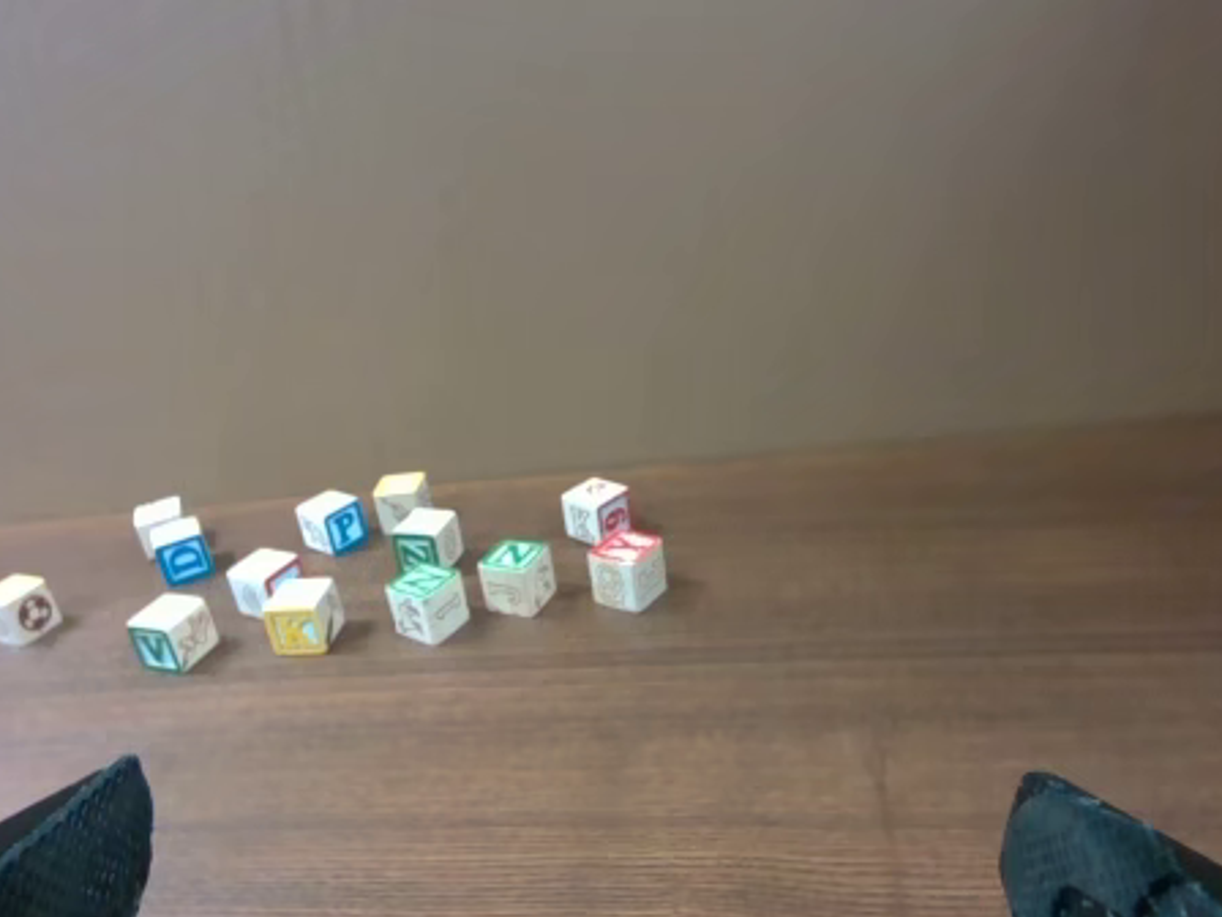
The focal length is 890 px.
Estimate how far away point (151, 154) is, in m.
0.580
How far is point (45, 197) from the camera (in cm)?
59.8
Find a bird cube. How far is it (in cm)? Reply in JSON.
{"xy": [20, 612], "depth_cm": 52.1}
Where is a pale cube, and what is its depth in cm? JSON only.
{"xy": [170, 629], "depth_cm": 46.4}
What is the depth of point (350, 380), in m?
0.636
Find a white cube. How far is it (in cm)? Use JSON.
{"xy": [268, 569], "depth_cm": 50.4}
